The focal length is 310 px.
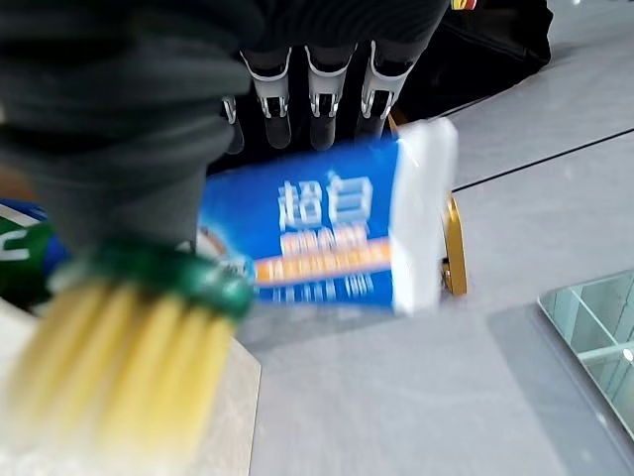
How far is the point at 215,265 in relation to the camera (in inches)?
3.67

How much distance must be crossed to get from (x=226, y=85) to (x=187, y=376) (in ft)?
0.24

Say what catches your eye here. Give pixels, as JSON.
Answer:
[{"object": "toothpaste tube", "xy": [327, 239]}]

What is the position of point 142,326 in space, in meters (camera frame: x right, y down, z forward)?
(-0.040, 0.018, 0.080)

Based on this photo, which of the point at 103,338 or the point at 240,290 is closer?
the point at 103,338

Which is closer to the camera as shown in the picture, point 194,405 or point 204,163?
point 204,163

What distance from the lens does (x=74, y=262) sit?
7.7cm

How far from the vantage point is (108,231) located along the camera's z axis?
64 mm

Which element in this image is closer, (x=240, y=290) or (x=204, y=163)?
(x=204, y=163)

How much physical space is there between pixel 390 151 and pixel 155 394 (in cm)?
11.2

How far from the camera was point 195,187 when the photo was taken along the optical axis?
6.9cm

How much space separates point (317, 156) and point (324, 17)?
0.06m

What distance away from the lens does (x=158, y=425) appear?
3.37 inches

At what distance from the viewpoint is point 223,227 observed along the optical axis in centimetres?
13.1

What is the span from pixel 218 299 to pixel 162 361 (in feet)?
0.07

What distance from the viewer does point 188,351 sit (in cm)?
8.8

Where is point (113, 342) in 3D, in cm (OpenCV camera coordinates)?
(-4.5, 2.1, 7.7)

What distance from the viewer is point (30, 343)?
0.269 ft
